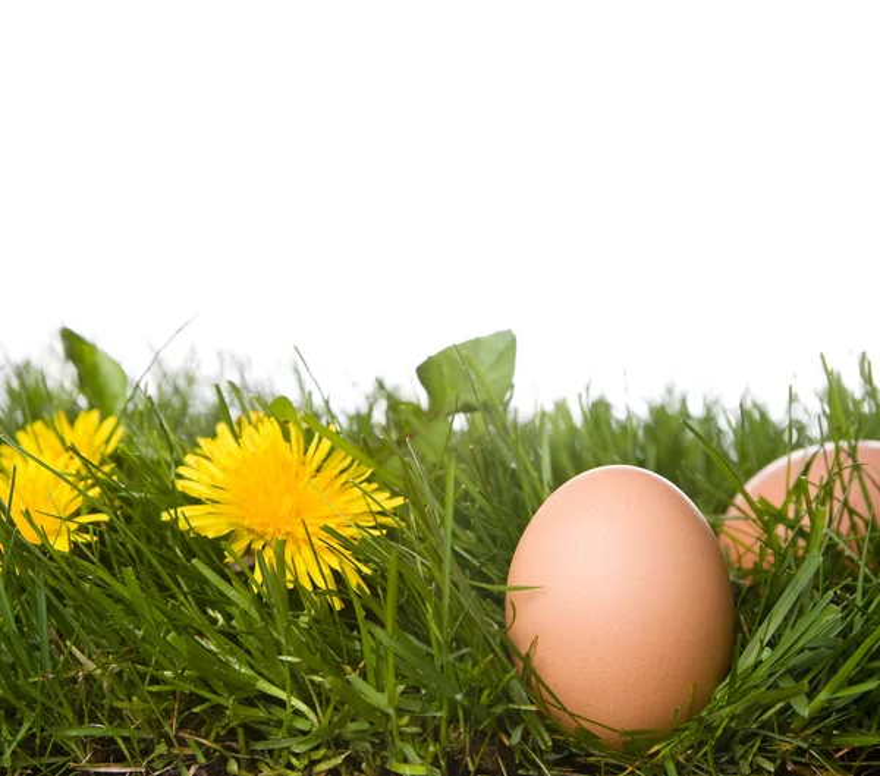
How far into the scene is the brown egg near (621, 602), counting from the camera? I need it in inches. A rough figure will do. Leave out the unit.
11
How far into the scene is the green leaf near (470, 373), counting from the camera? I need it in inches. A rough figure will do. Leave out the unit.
14
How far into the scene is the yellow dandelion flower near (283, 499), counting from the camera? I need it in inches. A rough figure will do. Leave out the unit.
12
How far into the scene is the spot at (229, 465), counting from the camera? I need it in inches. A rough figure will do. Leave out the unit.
12
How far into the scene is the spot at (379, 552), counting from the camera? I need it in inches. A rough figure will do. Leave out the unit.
12
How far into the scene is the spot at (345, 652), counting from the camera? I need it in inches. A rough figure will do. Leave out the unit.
12
